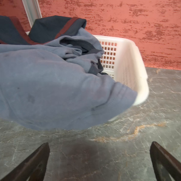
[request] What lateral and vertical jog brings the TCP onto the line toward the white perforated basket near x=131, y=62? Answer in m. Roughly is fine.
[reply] Right by 0.08 m, up by 0.03 m.
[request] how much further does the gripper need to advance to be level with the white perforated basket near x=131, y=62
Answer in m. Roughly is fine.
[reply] 0.18 m.
